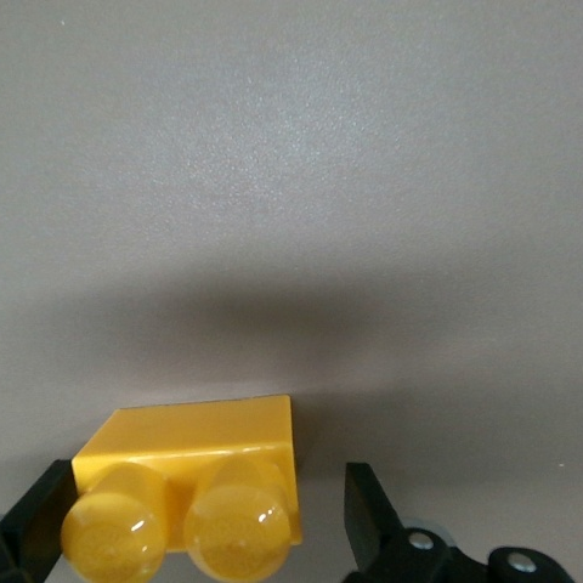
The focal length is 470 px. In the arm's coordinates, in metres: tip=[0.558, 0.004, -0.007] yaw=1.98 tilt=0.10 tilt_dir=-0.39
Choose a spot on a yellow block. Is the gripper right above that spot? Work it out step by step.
Yellow block: pixel (194, 479)
Going straight down, the gripper lands at: (213, 474)
Gap right in the picture ~ 0.000 m
Gap up in the picture ~ 0.017 m
Picture right, in the arm's axes = (cos(yaw), sin(yaw)) = (cos(1.98), sin(1.98)) = (-0.398, 0.917)
Picture up, in the arm's axes = (-sin(yaw), cos(yaw)) = (-0.917, -0.398)
Move = gap right * picture right + gap up * picture up = 0.000 * (-0.398, 0.917) + 0.017 * (-0.917, -0.398) = (-0.016, -0.007) m
Target = tip + move = (0.558, 0.004) + (-0.016, -0.007) = (0.542, -0.003) m
Distance to move = sqrt((-0.016)**2 + (-0.007)**2) = 0.017 m
Lined up (within 0.02 m)? 0.017 < 0.02, so yes
